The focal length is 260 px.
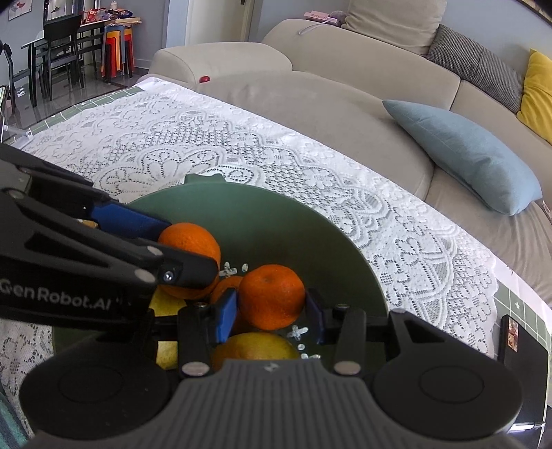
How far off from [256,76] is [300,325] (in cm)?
82.5

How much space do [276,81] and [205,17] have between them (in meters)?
2.114

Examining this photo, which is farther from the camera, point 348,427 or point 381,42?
point 381,42

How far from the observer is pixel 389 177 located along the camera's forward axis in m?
0.450

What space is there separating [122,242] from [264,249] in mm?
141

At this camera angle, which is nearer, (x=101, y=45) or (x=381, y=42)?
(x=381, y=42)

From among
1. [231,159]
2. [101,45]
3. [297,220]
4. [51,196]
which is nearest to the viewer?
[51,196]

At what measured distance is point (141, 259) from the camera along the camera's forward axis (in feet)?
0.269

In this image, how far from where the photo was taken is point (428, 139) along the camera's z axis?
51.6cm

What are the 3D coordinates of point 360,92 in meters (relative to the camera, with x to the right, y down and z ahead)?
(0.338, -0.537, 0.846)

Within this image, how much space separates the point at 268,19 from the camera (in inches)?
47.25

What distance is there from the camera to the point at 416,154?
53.8 centimetres

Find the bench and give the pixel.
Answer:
(510,300)

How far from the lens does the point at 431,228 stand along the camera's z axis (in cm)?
34.2

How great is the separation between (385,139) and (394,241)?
1.138 feet

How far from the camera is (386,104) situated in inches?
23.41

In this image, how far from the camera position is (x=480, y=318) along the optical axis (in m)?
0.237

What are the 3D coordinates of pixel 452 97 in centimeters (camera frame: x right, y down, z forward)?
(74.3, -55.7, 76.4)
